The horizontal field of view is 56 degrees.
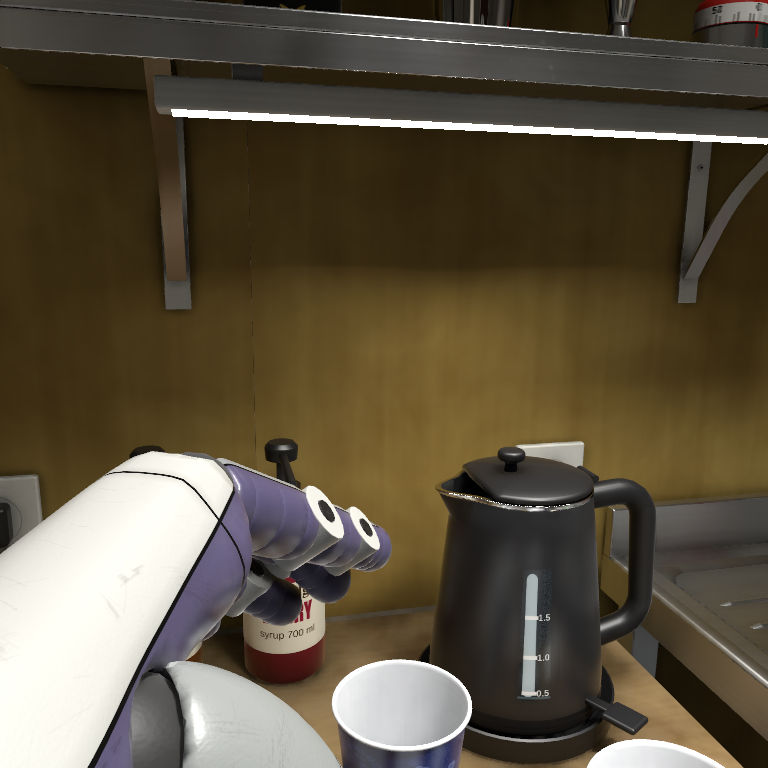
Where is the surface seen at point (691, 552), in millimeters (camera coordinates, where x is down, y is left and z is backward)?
(204, -373, -871)

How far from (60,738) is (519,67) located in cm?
49.6

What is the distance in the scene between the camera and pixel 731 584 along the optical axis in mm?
806

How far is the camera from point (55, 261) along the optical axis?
0.663 m

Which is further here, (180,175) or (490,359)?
(490,359)

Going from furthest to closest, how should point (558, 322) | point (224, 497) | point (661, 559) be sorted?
point (661, 559), point (558, 322), point (224, 497)

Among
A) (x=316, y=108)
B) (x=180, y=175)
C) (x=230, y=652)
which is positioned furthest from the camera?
(x=230, y=652)

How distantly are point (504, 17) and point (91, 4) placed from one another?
1.018ft

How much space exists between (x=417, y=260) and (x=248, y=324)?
0.607 ft

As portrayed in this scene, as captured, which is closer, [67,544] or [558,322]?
[67,544]

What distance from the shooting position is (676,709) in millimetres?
659

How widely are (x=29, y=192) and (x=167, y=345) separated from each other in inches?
7.13

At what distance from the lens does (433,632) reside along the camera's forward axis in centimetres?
65.6

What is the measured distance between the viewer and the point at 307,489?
0.590 ft

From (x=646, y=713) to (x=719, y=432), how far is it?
1.209ft

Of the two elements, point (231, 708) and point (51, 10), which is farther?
point (51, 10)

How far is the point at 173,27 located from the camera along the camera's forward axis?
1.413 ft

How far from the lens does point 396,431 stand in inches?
30.56

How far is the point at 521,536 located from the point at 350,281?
31.0cm

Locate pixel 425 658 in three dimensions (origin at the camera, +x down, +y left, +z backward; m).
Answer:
(0.267, -0.040, -0.698)

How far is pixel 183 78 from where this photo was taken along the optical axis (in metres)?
0.462

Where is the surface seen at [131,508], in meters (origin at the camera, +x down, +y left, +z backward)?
(0.020, 0.040, -0.113)

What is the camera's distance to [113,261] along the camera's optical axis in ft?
2.214
